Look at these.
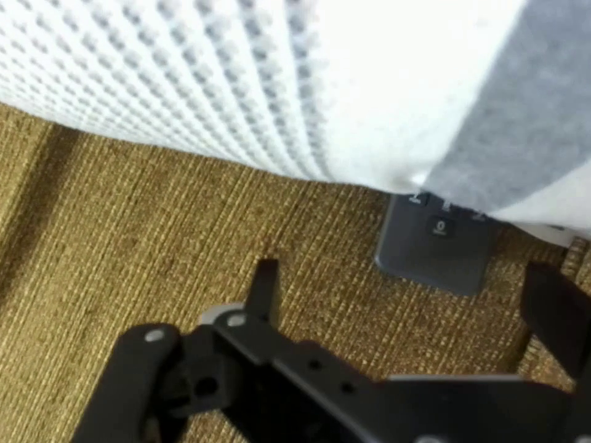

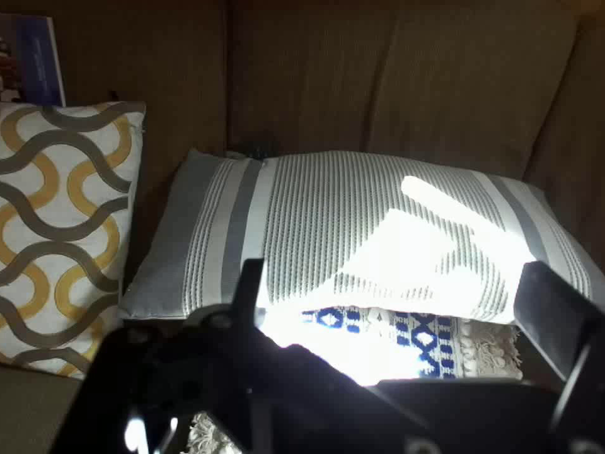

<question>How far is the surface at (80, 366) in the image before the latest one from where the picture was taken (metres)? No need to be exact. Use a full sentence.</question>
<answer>From the look of it, the surface at (80, 366) in the image before the latest one is 0.22 meters from the camera.</answer>
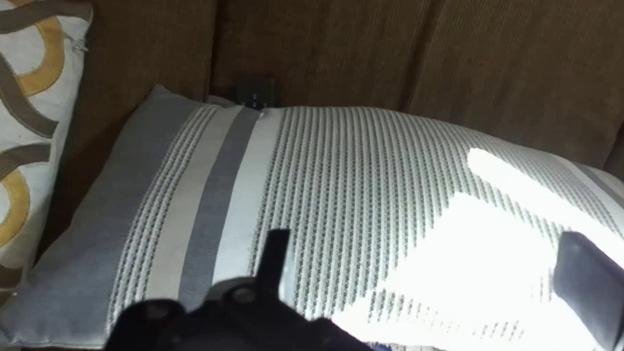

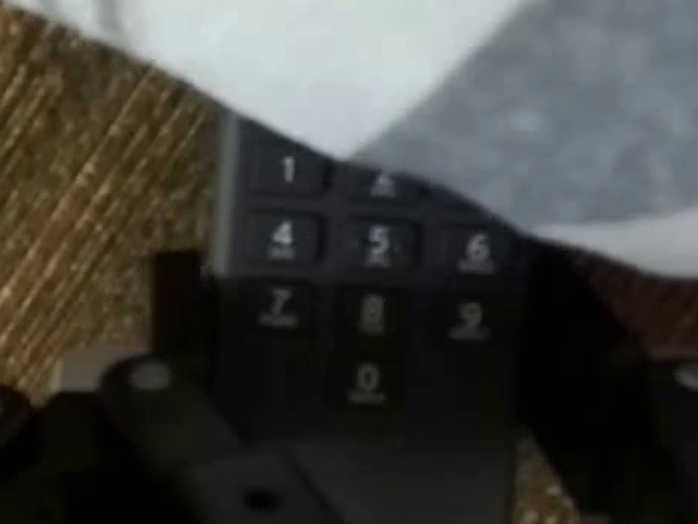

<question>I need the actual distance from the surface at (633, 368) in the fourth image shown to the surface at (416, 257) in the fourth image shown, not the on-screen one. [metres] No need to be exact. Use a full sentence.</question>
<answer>The surface at (633, 368) in the fourth image shown and the surface at (416, 257) in the fourth image shown are 0.03 meters apart.</answer>
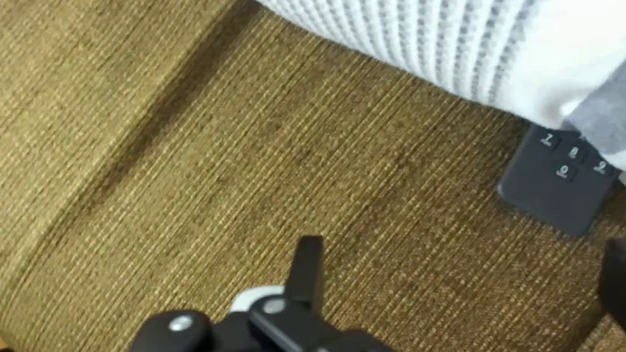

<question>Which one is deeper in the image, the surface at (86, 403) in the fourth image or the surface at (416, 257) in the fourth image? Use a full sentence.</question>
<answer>From the camera's viewpoint, the farther of the surface at (416, 257) in the fourth image and the surface at (86, 403) in the fourth image is the surface at (416, 257) in the fourth image.</answer>
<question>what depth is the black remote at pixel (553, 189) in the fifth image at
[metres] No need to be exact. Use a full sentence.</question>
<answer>In camera coordinates, the black remote at pixel (553, 189) in the fifth image has a depth of 0.22 meters.</answer>
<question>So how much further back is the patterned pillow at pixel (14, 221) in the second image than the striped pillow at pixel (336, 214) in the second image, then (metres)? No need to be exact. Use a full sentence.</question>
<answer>Depth-wise, the patterned pillow at pixel (14, 221) in the second image exceeds the striped pillow at pixel (336, 214) in the second image by 0.11 meters.</answer>
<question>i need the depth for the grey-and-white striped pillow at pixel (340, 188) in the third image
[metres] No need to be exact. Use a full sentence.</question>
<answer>The grey-and-white striped pillow at pixel (340, 188) in the third image is at a depth of 0.39 meters.</answer>
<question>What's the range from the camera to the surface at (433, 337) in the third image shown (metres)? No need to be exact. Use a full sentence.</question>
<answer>From the look of it, the surface at (433, 337) in the third image shown is 0.34 meters from the camera.</answer>
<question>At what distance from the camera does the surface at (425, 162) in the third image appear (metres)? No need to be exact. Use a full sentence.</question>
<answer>The distance between the lens and the surface at (425, 162) in the third image is 0.43 meters.</answer>
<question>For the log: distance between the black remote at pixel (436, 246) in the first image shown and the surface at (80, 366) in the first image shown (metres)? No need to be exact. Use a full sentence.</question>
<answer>The black remote at pixel (436, 246) in the first image shown and the surface at (80, 366) in the first image shown sit about 0.18 meters from each other.</answer>
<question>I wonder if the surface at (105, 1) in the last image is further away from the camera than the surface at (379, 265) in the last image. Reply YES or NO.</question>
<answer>YES</answer>
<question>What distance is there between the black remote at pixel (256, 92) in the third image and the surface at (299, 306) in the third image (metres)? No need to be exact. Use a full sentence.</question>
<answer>The black remote at pixel (256, 92) in the third image and the surface at (299, 306) in the third image are 0.34 meters apart.</answer>
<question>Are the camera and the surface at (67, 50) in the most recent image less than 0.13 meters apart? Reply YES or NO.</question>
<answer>NO</answer>
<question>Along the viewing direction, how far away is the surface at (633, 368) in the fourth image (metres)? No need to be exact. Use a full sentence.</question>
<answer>From where the picture was taken, the surface at (633, 368) in the fourth image is about 0.14 meters away.</answer>
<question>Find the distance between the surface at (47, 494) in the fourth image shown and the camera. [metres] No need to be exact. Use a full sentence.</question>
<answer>The camera is separated from the surface at (47, 494) in the fourth image shown by 0.11 meters.</answer>
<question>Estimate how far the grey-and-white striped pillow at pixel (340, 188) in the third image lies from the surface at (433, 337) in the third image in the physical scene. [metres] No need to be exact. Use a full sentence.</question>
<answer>From the surface at (433, 337) in the third image to the grey-and-white striped pillow at pixel (340, 188) in the third image it is 0.13 meters.</answer>
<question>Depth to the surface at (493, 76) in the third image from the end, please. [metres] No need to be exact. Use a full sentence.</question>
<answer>The surface at (493, 76) in the third image from the end has a depth from the camera of 0.58 meters.</answer>
